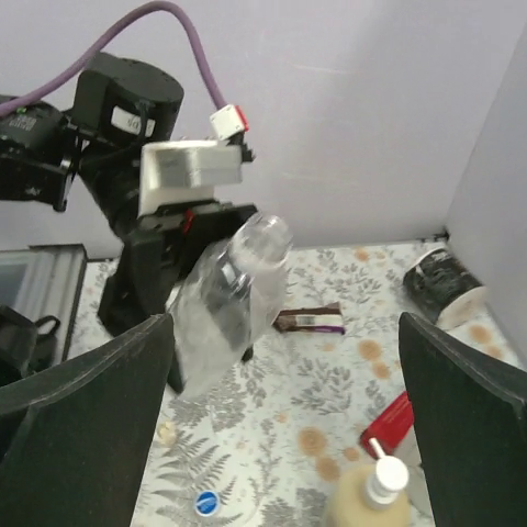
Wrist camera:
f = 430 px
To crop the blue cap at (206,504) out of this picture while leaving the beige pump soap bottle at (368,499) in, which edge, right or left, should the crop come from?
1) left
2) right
1
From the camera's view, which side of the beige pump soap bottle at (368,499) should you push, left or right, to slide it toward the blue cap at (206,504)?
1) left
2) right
2
